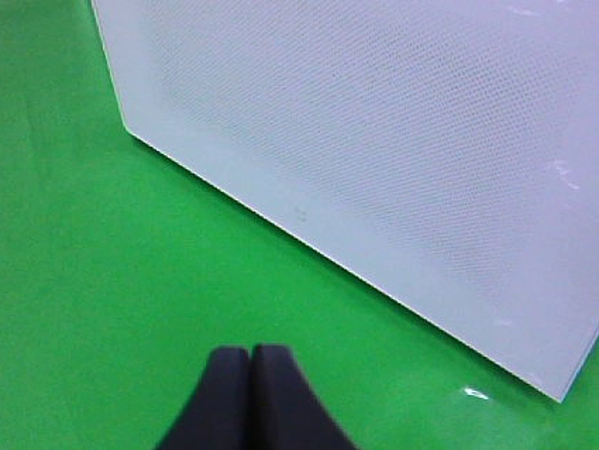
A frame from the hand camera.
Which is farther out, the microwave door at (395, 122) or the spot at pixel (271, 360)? The microwave door at (395, 122)
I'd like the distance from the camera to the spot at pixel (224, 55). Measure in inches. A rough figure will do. Roughly 15 inches
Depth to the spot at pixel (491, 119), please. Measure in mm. Roughly 286 millimeters
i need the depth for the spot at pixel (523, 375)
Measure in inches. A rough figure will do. Roughly 15 inches
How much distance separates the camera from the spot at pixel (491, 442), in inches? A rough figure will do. Roughly 14 inches
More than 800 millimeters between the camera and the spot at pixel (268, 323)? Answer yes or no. No
